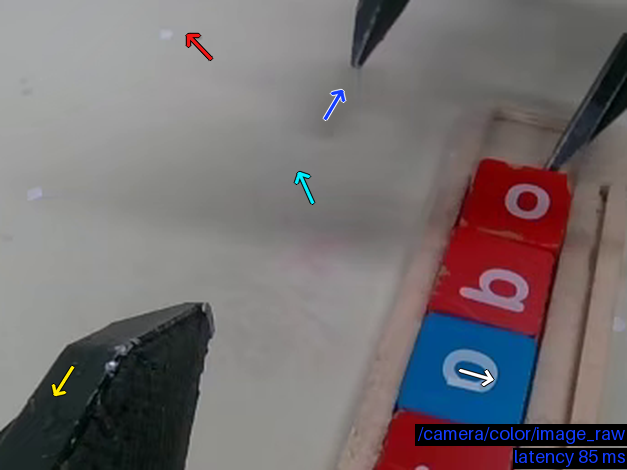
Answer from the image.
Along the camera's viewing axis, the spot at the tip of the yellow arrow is 7.0 cm out.
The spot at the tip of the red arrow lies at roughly 26.6 cm from the camera.
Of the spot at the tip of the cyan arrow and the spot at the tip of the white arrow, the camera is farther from the spot at the tip of the cyan arrow.
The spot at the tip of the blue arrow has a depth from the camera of 24.5 cm.
